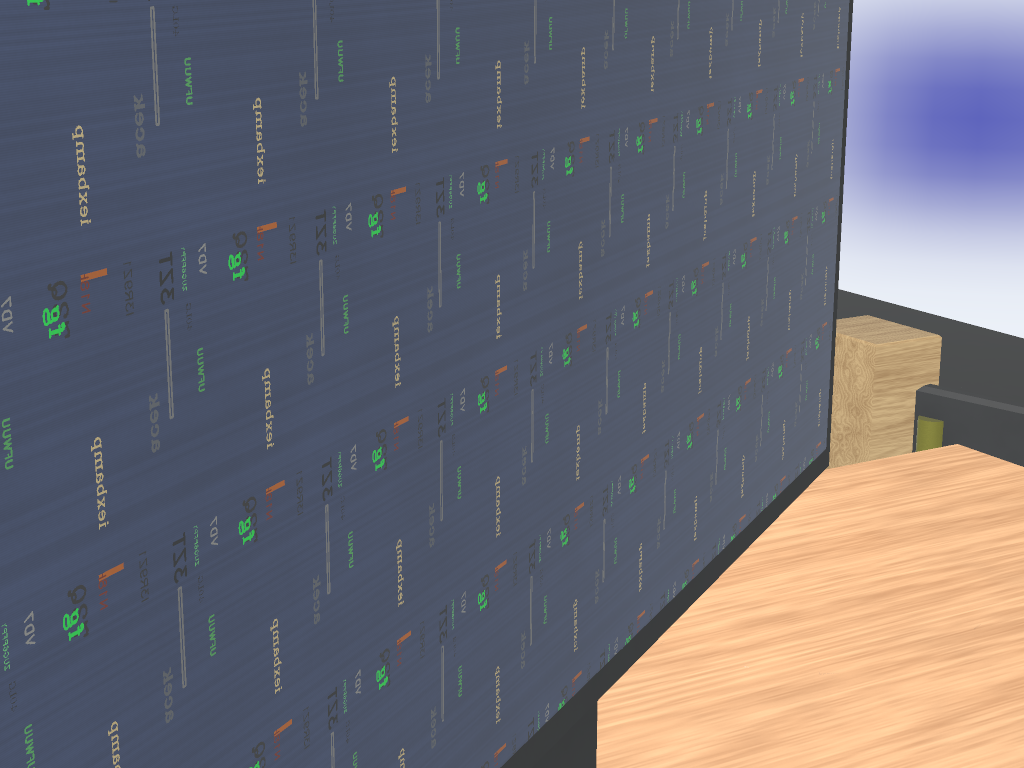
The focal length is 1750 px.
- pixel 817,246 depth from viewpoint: 30.2 inches
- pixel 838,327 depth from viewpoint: 124.6 inches
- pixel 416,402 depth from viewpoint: 17.2 inches
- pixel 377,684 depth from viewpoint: 17.1 inches
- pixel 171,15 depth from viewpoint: 12.9 inches
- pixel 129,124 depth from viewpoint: 12.6 inches
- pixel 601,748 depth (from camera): 33.4 inches
